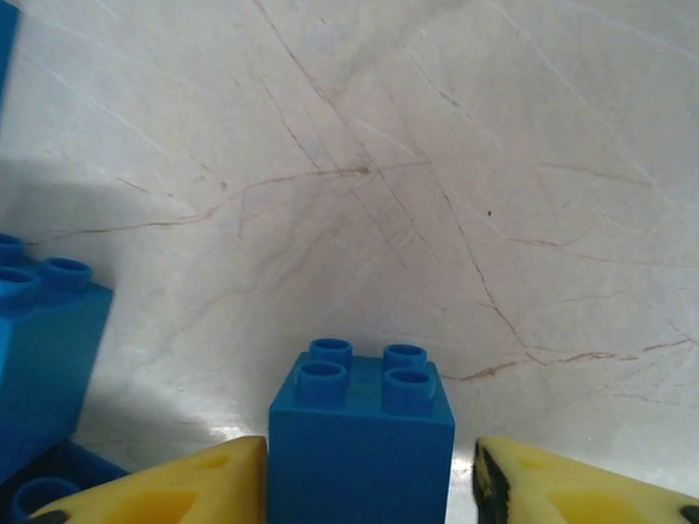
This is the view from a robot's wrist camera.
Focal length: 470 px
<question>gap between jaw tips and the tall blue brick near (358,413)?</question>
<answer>Close to 2.0 centimetres.</answer>
